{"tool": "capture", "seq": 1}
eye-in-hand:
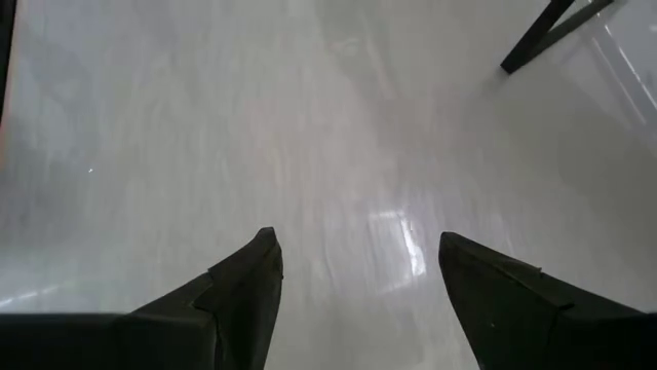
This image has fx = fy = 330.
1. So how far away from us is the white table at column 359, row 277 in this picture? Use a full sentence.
The range from the camera to the white table at column 359, row 277 is 0.206 metres.
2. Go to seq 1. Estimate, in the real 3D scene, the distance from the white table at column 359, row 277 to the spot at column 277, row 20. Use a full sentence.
In the real scene, the white table at column 359, row 277 and the spot at column 277, row 20 are separated by 0.212 metres, point to point.
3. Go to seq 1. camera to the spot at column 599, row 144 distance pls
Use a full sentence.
Looking through the camera, the spot at column 599, row 144 is about 0.241 metres away.
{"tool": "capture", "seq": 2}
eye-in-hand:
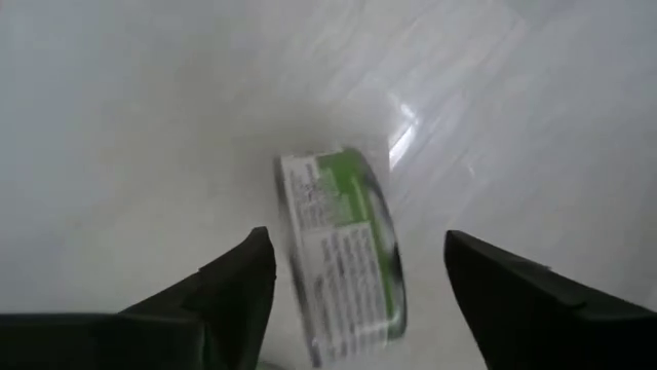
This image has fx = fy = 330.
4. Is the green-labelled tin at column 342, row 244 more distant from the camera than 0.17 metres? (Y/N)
N.
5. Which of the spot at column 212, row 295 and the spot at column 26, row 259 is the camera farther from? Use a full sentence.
Of the spot at column 212, row 295 and the spot at column 26, row 259, the one with the larger depth is the spot at column 26, row 259.
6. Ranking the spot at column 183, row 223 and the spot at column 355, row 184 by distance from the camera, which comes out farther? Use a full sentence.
Checking the spot at column 183, row 223 against the spot at column 355, row 184, the farther from the camera turns out to be the spot at column 183, row 223.
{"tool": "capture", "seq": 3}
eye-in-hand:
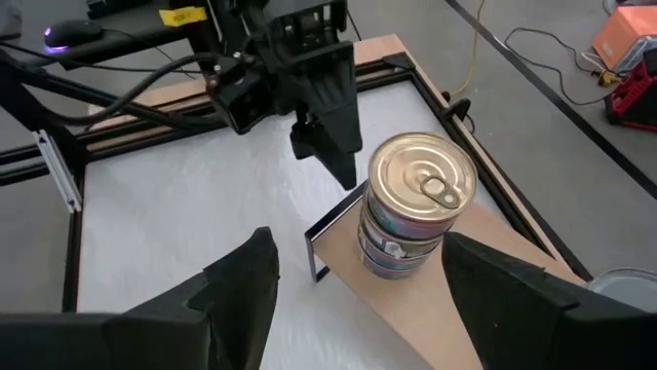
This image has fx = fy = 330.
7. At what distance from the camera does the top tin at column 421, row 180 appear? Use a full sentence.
Measured from the camera, the top tin at column 421, row 180 is 0.247 metres away.
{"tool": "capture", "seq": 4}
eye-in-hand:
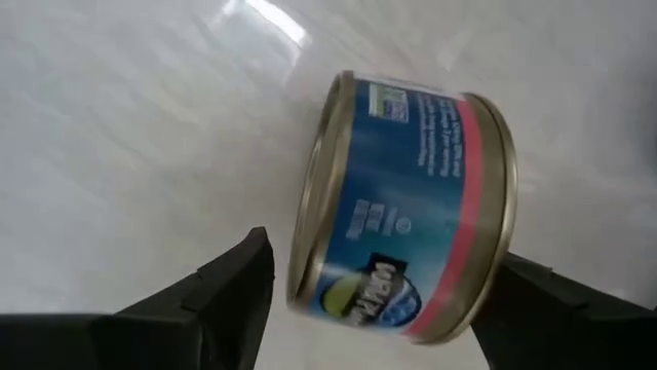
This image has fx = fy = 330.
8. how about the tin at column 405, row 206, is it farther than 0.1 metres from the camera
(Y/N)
N.
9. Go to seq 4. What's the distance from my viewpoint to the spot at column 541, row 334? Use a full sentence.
Seen from the camera, the spot at column 541, row 334 lies at a depth of 0.065 metres.
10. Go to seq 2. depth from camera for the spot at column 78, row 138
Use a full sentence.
The spot at column 78, row 138 is at a depth of 0.160 metres.
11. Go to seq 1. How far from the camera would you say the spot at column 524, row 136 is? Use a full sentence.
The distance between the lens and the spot at column 524, row 136 is 0.242 metres.
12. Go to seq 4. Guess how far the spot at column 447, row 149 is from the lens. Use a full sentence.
Relative to the camera, the spot at column 447, row 149 sits at a depth of 0.077 metres.
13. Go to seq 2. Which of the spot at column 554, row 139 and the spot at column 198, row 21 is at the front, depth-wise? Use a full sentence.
Looking at the spot at column 554, row 139 and the spot at column 198, row 21, what sits nearer the lens is the spot at column 198, row 21.
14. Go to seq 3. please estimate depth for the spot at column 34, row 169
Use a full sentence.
The spot at column 34, row 169 sits 0.647 metres from the camera.
